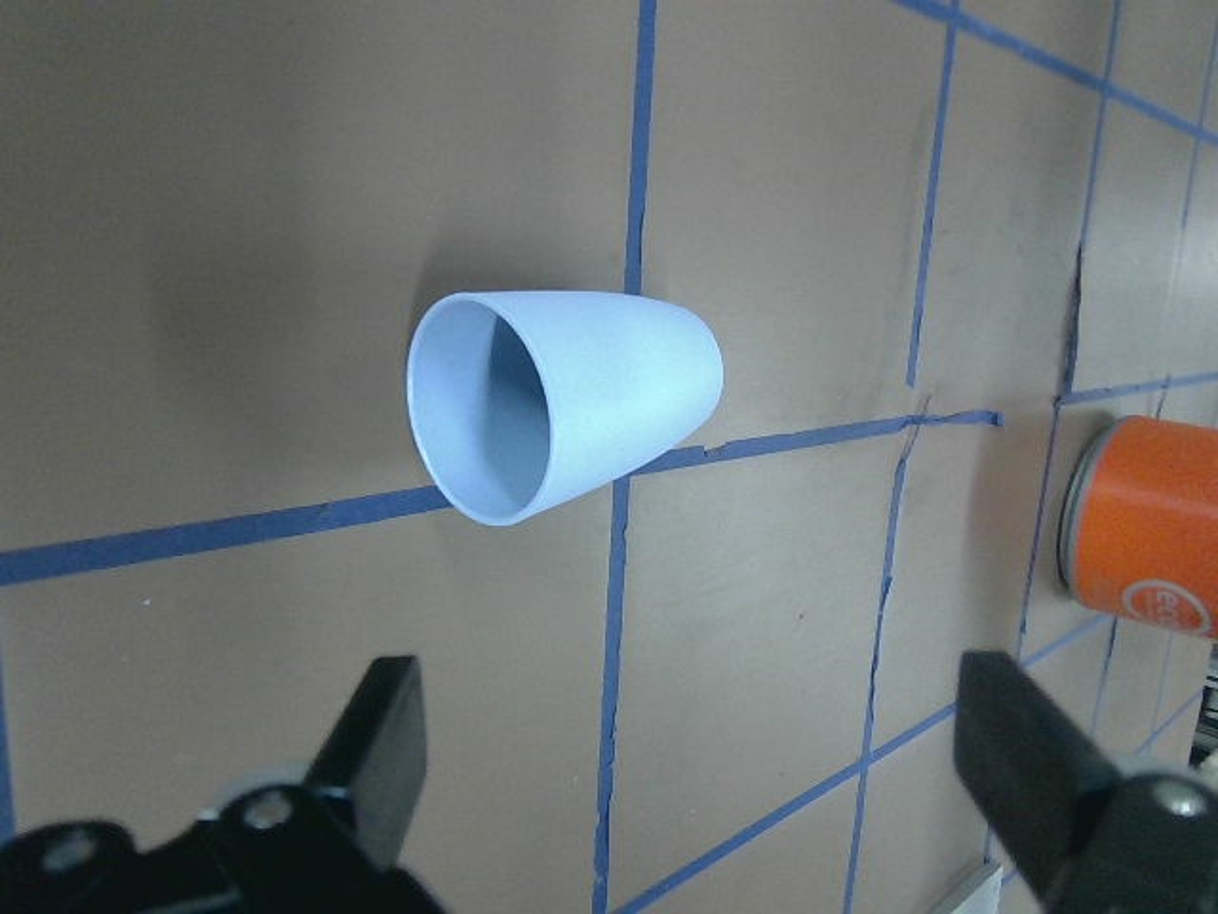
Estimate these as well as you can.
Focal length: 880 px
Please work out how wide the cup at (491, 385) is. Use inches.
2.9 inches
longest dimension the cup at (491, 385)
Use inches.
4.9 inches
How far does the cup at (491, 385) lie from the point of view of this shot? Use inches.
13.2 inches
